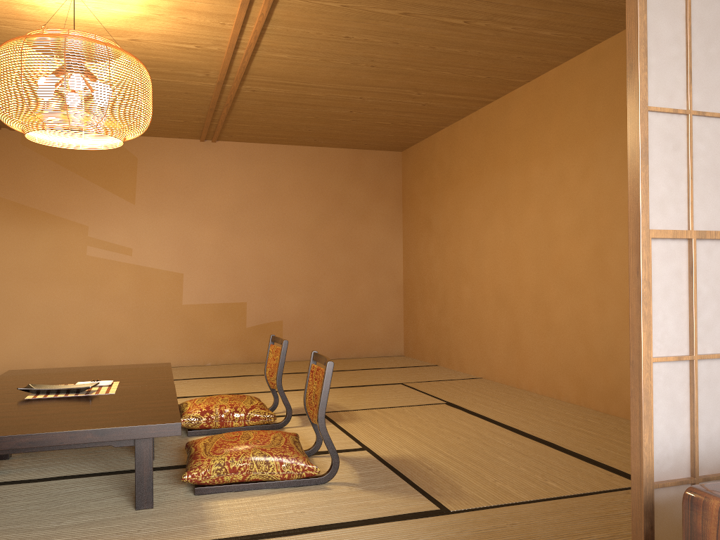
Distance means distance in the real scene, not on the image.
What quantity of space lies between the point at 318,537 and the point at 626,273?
109 inches

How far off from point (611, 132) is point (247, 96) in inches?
116

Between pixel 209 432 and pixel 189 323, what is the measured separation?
3.34 m

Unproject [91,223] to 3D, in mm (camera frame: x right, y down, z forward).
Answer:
(-2821, -623, 6556)

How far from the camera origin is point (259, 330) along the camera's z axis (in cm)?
709

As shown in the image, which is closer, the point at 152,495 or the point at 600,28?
the point at 152,495

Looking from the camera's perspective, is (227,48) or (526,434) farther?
(227,48)

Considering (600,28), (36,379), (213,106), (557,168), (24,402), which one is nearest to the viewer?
(24,402)

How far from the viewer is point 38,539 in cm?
219

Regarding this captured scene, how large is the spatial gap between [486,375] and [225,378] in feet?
8.04

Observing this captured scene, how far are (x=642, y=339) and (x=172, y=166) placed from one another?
617 centimetres

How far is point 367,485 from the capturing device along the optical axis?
2741 millimetres

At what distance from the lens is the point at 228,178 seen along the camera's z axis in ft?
23.0

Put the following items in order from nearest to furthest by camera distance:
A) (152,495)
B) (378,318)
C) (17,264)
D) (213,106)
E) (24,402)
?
(152,495) → (24,402) → (213,106) → (17,264) → (378,318)

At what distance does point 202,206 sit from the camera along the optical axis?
690 centimetres

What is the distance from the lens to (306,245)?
23.9 feet

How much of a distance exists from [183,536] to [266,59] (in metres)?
3.36

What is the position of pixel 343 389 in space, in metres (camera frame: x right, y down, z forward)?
(-0.14, 0.90, 5.22)

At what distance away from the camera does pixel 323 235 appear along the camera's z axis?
7.33 m

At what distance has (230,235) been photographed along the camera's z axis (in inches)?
276

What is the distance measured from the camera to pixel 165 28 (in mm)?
3907

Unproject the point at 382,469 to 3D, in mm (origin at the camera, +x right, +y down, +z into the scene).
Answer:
(109, 895, 2986)

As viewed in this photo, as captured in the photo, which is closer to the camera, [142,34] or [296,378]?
[142,34]
